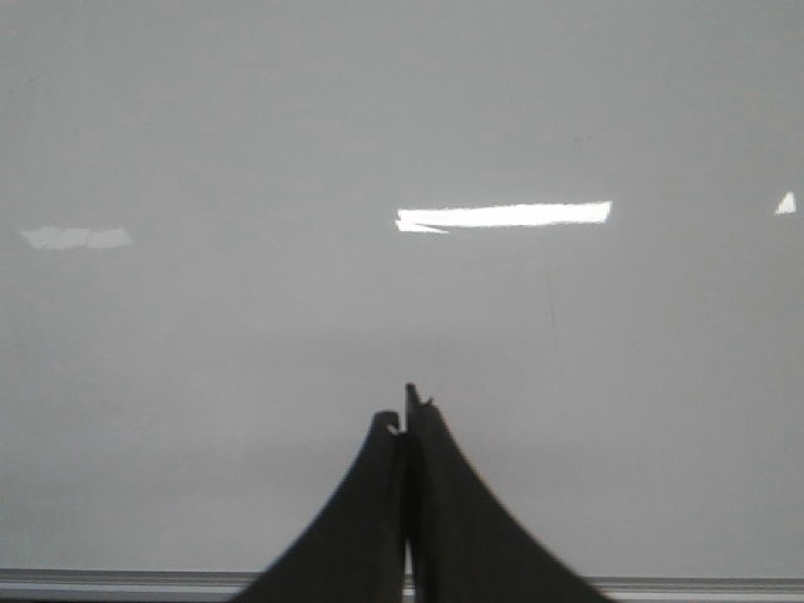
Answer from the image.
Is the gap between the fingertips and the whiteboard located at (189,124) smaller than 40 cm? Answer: Yep.
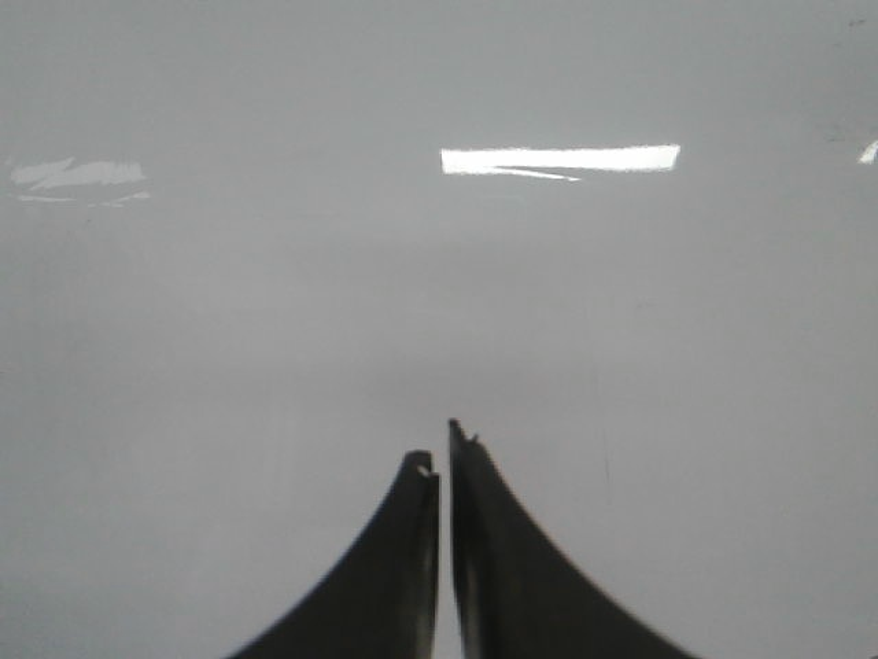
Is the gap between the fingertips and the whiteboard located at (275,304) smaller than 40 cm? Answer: Yep.
